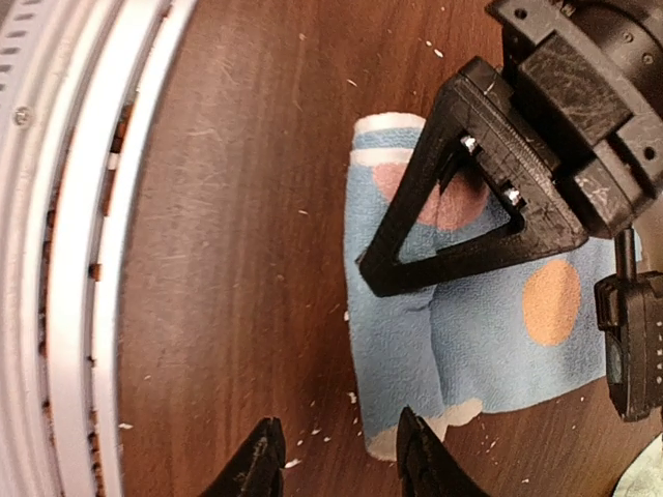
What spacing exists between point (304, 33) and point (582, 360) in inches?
8.87

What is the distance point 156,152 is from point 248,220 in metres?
0.052

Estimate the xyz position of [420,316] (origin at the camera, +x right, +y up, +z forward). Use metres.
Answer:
(0.033, -0.027, 0.133)

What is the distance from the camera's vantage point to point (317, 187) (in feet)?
0.489

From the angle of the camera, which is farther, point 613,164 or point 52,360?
point 52,360

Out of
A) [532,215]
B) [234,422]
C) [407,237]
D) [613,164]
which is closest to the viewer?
[613,164]

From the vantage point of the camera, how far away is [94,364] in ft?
0.438

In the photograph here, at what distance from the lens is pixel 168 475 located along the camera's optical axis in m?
0.139

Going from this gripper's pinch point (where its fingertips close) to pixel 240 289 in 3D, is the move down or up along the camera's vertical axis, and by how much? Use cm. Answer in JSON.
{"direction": "up", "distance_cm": 3.6}

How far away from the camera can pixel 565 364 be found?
0.506 feet

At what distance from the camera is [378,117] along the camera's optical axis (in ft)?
0.409

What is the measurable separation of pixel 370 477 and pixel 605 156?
0.176 m

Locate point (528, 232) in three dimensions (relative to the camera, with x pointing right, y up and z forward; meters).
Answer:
(0.056, 0.004, 0.092)

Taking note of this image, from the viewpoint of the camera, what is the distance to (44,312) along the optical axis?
129 millimetres

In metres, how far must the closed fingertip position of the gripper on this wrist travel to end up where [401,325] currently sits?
0.050

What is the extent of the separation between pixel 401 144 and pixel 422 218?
28 millimetres

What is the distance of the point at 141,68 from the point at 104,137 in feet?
0.121

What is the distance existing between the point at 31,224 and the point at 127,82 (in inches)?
3.27

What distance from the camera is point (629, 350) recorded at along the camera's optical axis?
0.293 feet

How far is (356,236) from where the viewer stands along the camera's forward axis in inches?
5.22

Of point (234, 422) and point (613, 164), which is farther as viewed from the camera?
point (234, 422)

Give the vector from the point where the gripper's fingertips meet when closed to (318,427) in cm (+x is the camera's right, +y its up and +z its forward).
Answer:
(-1.0, -3.1, 5.9)

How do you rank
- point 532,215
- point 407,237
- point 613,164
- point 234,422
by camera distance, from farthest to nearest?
point 234,422 > point 407,237 > point 532,215 > point 613,164

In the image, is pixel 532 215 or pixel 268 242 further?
pixel 268 242

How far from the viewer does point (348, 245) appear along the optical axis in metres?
0.137

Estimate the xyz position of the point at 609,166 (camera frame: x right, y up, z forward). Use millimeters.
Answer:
(66, 19, 65)

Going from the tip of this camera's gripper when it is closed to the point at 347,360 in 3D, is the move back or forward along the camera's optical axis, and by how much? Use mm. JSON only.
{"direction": "forward", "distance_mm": 61}
